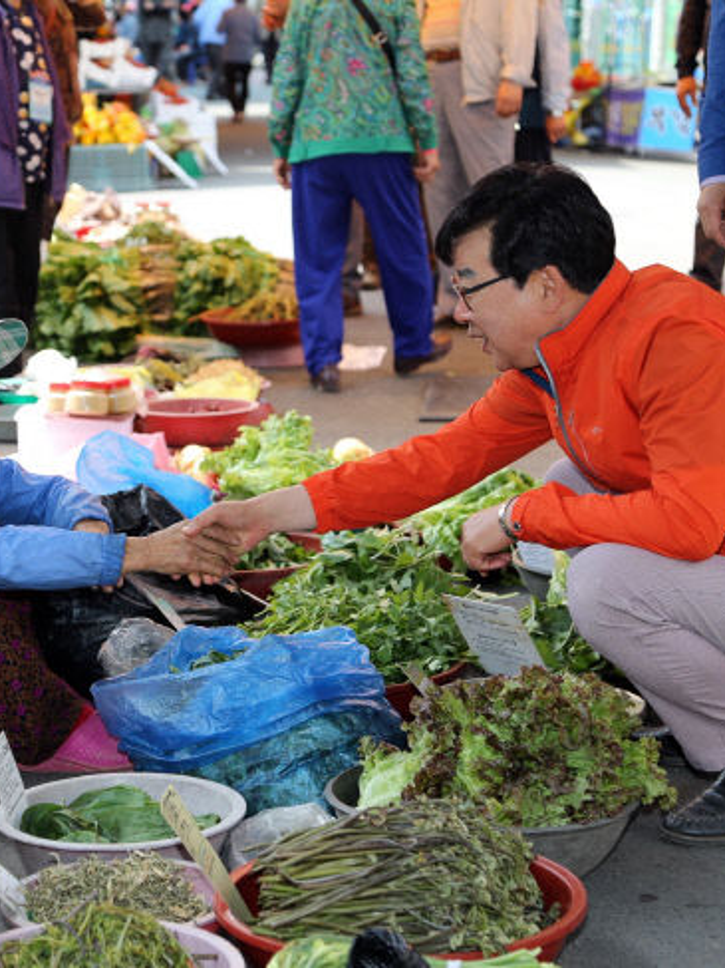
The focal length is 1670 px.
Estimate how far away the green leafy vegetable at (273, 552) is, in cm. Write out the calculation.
Opposite edges: (246, 552), (318, 548)
Physical size ≈ 21.3 cm
Size in the image = √((318 - 246)² + (552 - 548)²) = 72 px
Distance from the camera = focal length × physical size / size in the image = 1670 × 21.3 / 72 = 494.0 cm
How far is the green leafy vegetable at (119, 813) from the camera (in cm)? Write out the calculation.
Opposite edges: (18, 818), (221, 818)
Physical size ≈ 38.0 cm
Size in the image = 221 - 18 = 203 px
Distance from the camera = focal length × physical size / size in the image = 1670 × 38.0 / 203 = 312.6 cm
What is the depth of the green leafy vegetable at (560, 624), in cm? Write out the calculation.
Opposite edges: (557, 552), (604, 675)
Physical size ≈ 30.6 cm
Size in the image = √((604 - 557)² + (675 - 552)²) = 132 px
Distance from the camera = focal length × physical size / size in the image = 1670 × 30.6 / 132 = 387.1 cm
